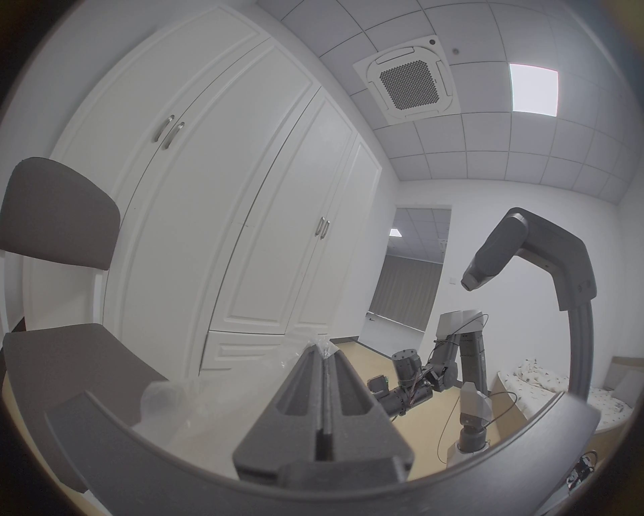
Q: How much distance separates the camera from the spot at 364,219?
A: 119.2 centimeters
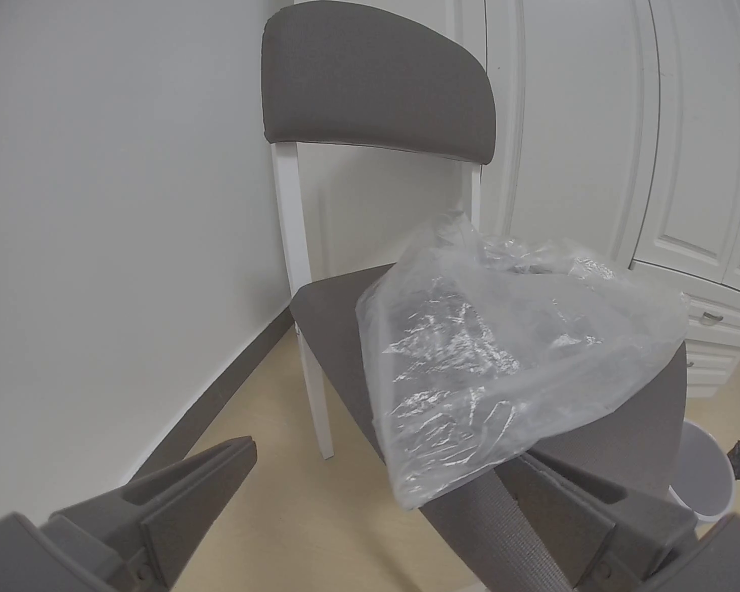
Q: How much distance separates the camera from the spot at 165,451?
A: 43.5 centimeters
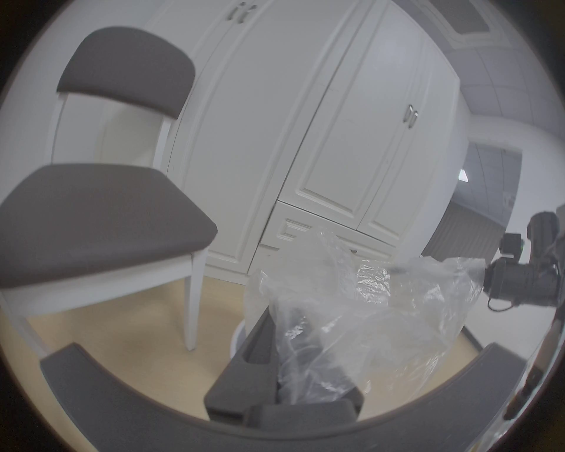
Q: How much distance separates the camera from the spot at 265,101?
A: 39.3 centimeters
